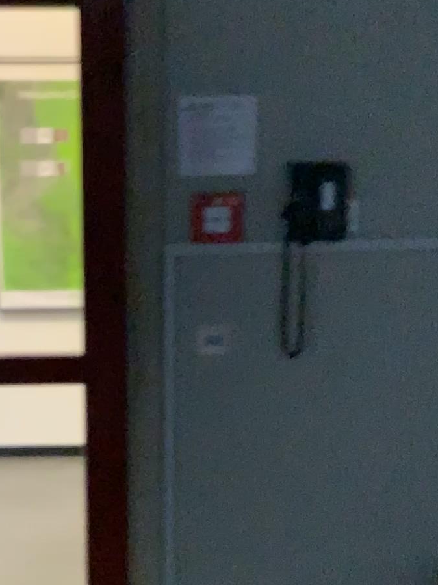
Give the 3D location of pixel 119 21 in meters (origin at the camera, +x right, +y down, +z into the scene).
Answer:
(-0.27, -0.73, 2.92)

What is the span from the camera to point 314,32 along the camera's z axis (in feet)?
9.66

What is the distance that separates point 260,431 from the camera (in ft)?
10.1

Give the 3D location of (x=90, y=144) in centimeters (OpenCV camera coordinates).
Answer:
(-36, -41, 297)

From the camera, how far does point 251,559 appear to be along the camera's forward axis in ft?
10.3

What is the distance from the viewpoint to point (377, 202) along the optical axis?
304 centimetres

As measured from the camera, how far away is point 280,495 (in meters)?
3.11

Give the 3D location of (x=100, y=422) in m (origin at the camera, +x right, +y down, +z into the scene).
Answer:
(-0.35, 0.38, 3.06)

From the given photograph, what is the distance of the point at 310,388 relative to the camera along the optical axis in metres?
3.08

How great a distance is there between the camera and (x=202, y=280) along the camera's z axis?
3005mm

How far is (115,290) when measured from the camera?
3026 millimetres

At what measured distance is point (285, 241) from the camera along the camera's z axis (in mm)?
3012
